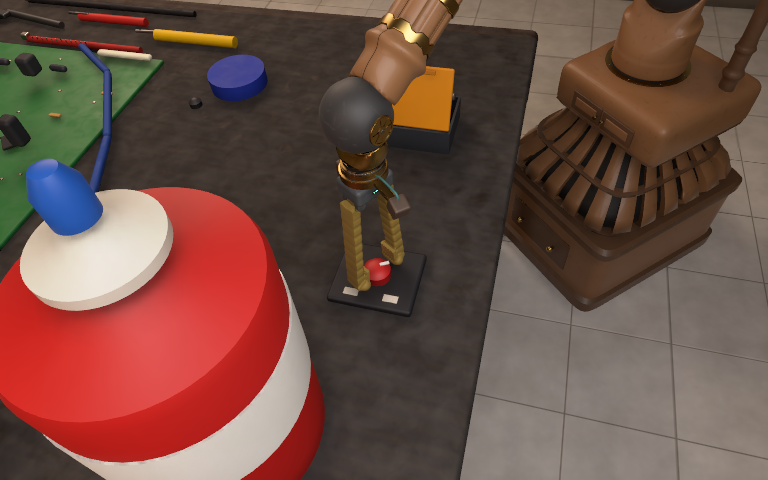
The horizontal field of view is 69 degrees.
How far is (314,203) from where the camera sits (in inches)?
43.80

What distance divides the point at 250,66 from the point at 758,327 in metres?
1.693

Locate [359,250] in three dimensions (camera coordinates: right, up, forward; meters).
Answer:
(-0.038, -0.016, 0.863)

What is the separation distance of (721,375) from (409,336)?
1.228 m

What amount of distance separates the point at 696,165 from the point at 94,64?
1.663 m

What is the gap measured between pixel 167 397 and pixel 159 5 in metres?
1.659

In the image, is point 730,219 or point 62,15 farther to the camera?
point 730,219

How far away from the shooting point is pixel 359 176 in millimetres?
746

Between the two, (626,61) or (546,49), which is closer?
(626,61)

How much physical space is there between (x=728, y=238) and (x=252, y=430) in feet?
6.338

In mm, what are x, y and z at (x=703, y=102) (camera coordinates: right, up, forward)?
(772, 332, 1341)

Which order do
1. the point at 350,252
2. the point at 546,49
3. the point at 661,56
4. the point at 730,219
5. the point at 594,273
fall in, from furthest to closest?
the point at 546,49
the point at 730,219
the point at 594,273
the point at 661,56
the point at 350,252

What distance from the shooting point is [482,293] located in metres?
0.953

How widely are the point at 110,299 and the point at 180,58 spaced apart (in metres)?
1.184

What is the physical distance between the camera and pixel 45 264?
1.563 feet

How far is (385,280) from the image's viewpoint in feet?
3.124

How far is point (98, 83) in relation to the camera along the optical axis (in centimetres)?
140.9

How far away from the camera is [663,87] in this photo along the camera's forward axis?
4.530 feet

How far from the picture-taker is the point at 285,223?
1084 millimetres

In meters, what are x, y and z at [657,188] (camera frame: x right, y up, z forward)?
(0.763, 0.144, 1.547)

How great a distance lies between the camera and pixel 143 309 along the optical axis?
1.639 feet

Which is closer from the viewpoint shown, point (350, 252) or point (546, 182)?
point (350, 252)

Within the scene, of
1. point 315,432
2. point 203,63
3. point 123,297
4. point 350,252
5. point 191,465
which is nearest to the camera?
point 123,297
